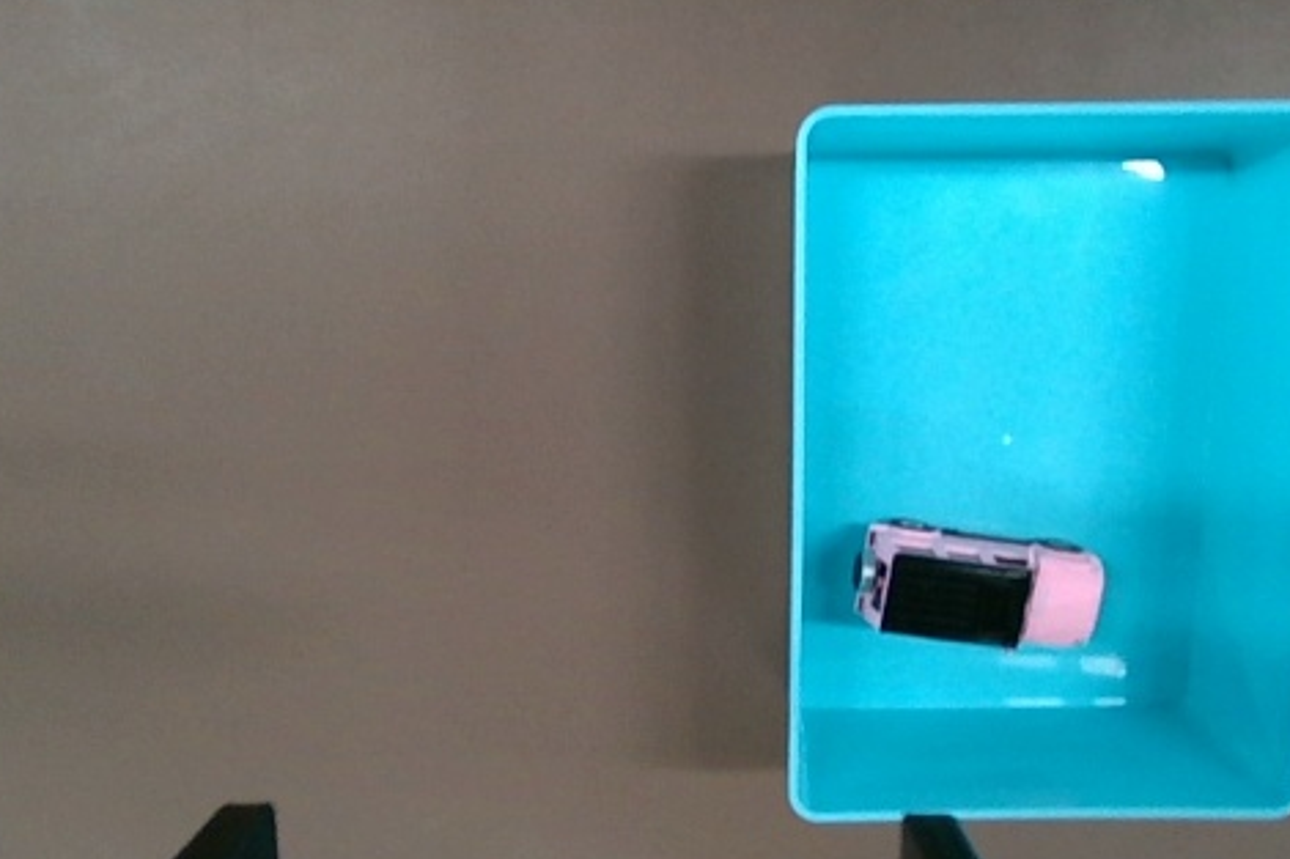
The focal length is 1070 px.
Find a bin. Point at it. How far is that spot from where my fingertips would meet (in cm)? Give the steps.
Where the fingertips would meet: pixel (598, 835), depth: about 16.4 cm
Bin: pixel (1288, 445), depth: about 48.2 cm
Forward = object depth - fingertip depth = 48.2 - 16.4 = 31.8 cm
Right of the fingertips: about 29.4 cm
Down from the fingertips: about -6.1 cm
Total distance = sqrt(forward^2 + right^2 + down^2) = sqrt(31.8^2 + 29.4^2 + (-6.1)^2) = 43.7 cm
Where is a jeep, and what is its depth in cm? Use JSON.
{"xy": [981, 588], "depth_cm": 51.6}
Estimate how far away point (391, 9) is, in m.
0.523
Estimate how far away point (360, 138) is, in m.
0.535
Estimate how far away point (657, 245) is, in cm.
54.3
